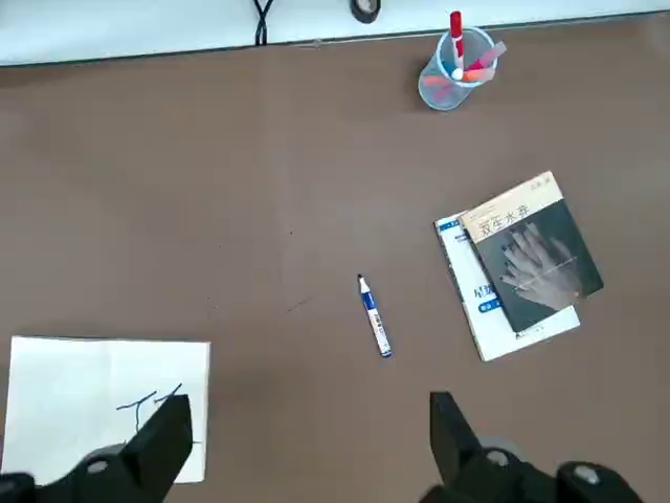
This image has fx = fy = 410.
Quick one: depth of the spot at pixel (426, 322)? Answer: 65.1 cm
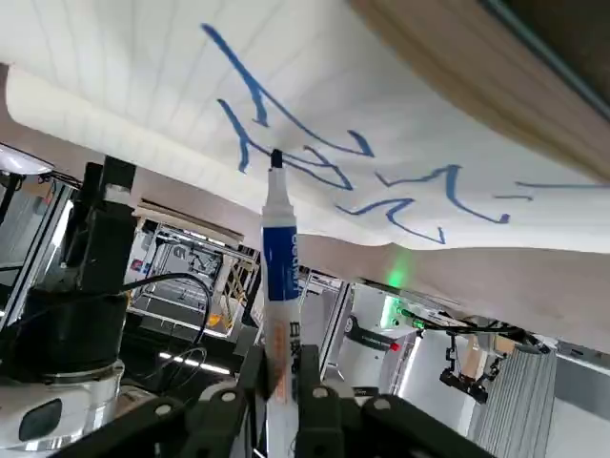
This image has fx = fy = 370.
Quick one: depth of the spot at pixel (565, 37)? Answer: 5.6 cm
